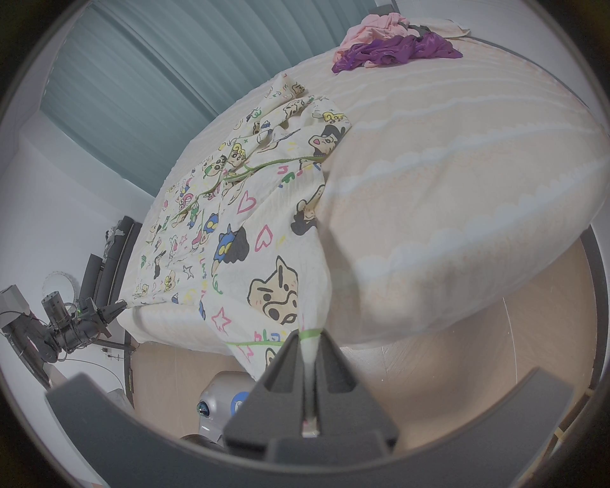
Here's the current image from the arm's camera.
> Depth estimate for pixel (202, 340), please.
18.4 centimetres
> Say which is more distant from the camera: pixel (170, 317) or pixel (435, 211).
Pixel (170, 317)
> Range to pixel (391, 134)?
13.8 centimetres
> Could you work out the distance between pixel (427, 171) and pixel (435, 211)?
3.8 centimetres
> How far off is pixel (427, 171) from whoever took this picture?
10.6 centimetres
